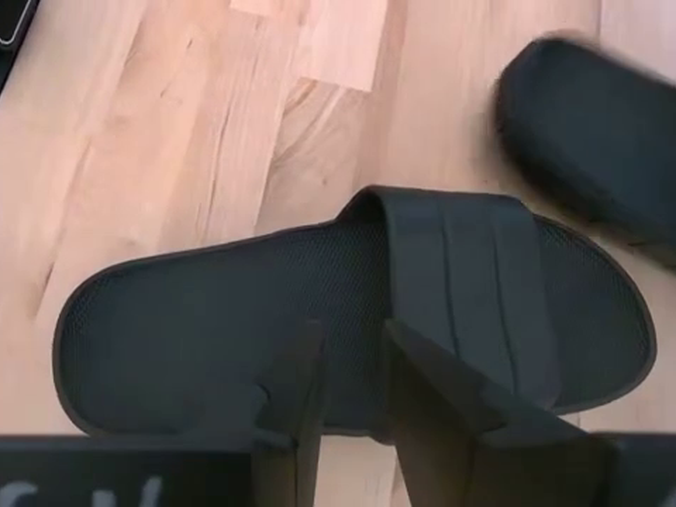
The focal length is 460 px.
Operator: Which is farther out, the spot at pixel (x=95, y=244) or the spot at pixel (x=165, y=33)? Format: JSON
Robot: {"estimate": "spot at pixel (x=165, y=33)"}
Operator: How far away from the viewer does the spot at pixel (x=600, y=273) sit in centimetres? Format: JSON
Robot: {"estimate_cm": 22.4}
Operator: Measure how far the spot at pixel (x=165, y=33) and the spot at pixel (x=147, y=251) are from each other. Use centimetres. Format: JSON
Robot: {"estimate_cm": 13.1}
